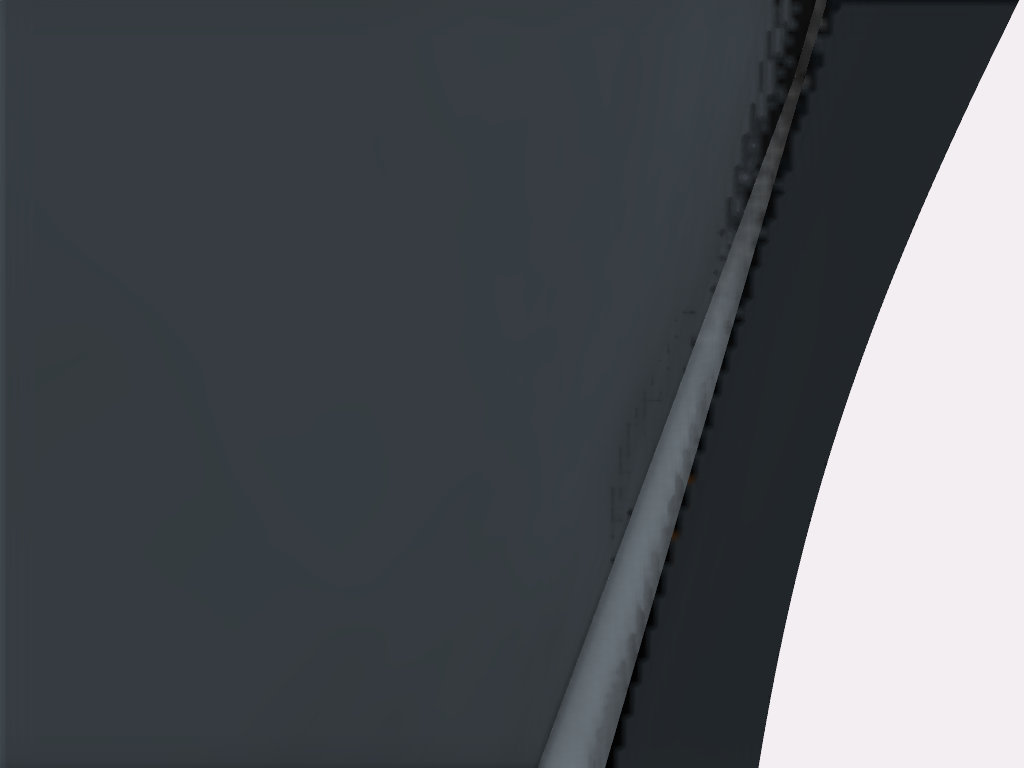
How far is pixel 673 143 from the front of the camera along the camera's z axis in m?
0.256

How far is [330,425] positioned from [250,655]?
4.0 cm

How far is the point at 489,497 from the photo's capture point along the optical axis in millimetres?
149

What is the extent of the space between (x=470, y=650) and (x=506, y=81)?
18.5 cm

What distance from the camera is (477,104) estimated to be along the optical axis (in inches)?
3.51

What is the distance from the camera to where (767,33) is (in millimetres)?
577

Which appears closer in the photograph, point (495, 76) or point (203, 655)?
point (203, 655)

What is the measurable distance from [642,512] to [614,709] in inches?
9.94

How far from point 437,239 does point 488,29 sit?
1.60 inches

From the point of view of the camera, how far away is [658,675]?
7.1 cm

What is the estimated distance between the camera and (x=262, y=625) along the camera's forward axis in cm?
7.5

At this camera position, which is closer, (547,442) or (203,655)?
(203,655)

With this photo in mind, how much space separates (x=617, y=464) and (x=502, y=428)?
0.274m

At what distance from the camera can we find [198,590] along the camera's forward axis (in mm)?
63

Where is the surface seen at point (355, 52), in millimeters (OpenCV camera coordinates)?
(-22, -46, 62)

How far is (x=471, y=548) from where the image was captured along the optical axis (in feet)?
0.482

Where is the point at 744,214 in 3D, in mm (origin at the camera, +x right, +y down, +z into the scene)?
(732, -534, 1417)

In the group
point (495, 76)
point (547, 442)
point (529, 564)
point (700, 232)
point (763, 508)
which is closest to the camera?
point (763, 508)

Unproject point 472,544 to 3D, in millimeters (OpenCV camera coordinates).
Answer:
(-13, 52, 147)

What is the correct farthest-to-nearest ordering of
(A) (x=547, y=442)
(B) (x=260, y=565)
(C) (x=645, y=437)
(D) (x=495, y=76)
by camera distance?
(C) (x=645, y=437) > (A) (x=547, y=442) > (D) (x=495, y=76) > (B) (x=260, y=565)

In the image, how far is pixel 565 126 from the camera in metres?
0.127

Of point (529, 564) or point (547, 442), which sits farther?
point (529, 564)

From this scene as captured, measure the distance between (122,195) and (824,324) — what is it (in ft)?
0.197
